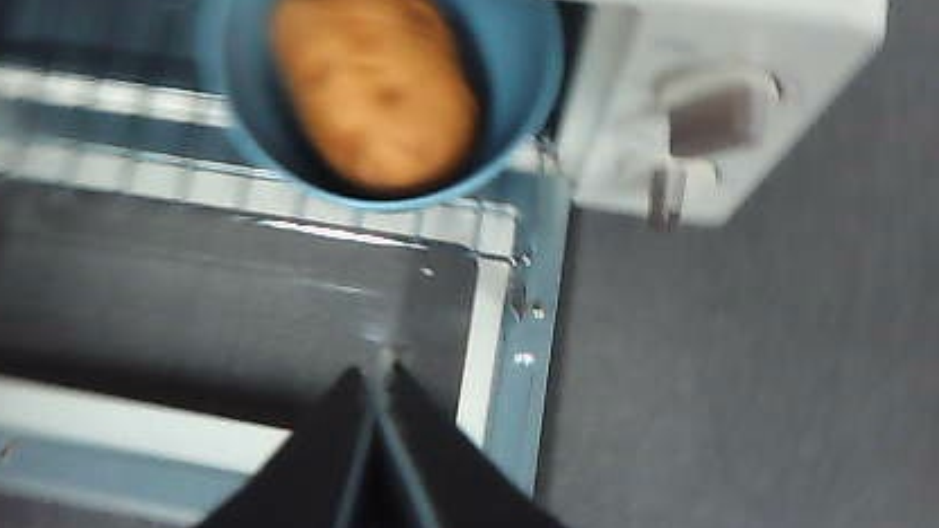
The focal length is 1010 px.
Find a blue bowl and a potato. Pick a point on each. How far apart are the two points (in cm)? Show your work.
Blue bowl: pixel (509, 37), depth ≈ 35.7 cm
Potato: pixel (369, 55), depth ≈ 34.0 cm
Difference in the image plane ≈ 5.0 cm
Depth difference = 35.7 − 34.0 = 1.7 cm
Total distance = √(difference in the image plane² + depth difference²) = √(5.0² + 1.7²) = 5.3 cm
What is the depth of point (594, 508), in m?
0.428
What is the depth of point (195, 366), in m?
0.455
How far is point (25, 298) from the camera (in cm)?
46.8
